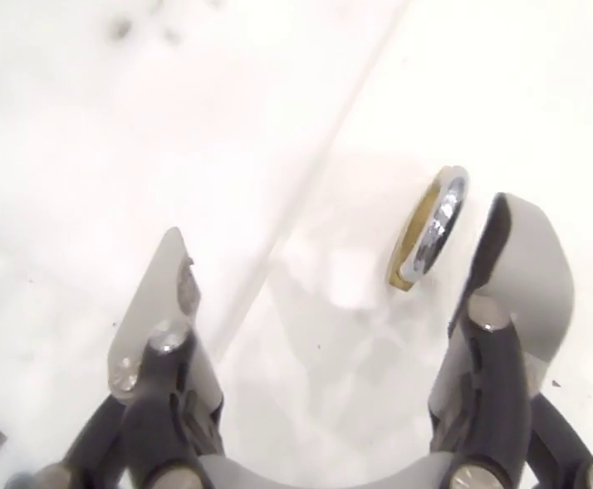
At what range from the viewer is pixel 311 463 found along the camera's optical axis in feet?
0.579

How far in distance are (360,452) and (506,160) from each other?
14.1cm

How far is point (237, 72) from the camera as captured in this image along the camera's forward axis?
7.46 inches

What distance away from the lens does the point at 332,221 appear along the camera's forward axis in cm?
17.8

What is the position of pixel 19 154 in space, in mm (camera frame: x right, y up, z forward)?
(-140, 46, 213)

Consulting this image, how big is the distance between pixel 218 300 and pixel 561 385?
0.153m

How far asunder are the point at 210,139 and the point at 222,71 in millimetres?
33

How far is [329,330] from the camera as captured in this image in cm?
17.7

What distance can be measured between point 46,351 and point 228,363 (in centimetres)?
9.3

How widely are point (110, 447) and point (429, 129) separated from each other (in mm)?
158

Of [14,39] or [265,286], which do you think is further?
[14,39]

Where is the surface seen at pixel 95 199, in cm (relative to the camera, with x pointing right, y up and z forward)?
(-9.7, 2.2, 20.3)

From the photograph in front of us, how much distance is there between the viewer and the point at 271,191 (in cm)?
18.5

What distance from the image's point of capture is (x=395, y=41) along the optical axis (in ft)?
0.570

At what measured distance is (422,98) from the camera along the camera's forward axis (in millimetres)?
171

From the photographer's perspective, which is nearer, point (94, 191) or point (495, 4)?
point (495, 4)

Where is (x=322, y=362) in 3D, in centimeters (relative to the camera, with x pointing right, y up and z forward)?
(1.2, -5.1, 17.7)

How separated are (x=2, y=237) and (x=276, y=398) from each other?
160 millimetres

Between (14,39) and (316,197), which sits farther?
(14,39)

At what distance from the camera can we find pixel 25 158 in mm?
212

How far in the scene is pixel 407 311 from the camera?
170mm
